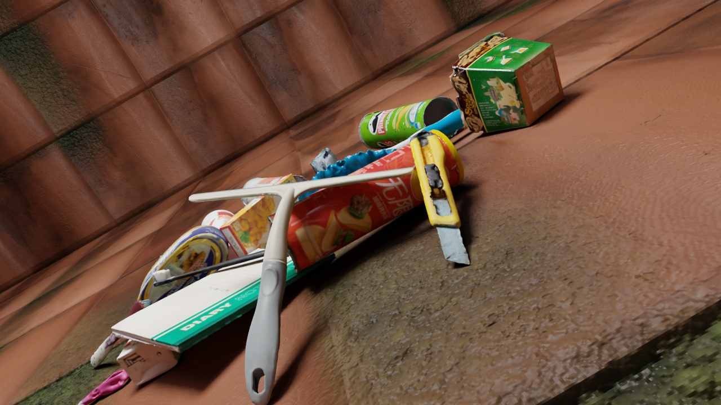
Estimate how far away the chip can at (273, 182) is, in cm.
93.1
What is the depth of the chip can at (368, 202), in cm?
57.0
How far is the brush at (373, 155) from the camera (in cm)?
72.3
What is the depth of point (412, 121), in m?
0.866
